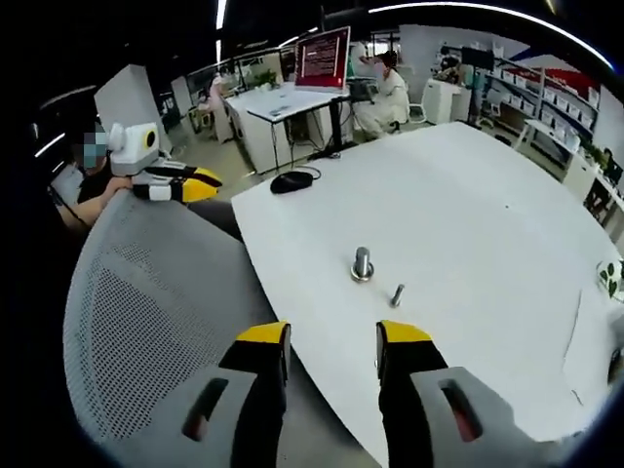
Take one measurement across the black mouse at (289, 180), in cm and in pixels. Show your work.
Physical size: about 11.1 cm
Edge pixels: (270, 185), (312, 176)
Size in the image = sqrt((312 - 270)^2 + (185 - 176)^2) = 43 px
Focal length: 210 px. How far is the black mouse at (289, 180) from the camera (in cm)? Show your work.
Depth = focal length * physical size / size in the image = 210 * 11.1 / 43 = 54.2 cm
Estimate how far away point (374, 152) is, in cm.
61.5
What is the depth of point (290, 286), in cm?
33.2
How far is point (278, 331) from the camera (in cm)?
9.1
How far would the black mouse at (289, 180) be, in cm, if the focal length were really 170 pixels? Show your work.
Depth = focal length * physical size / size in the image = 170 * 11.1 / 43 = 43.9 cm
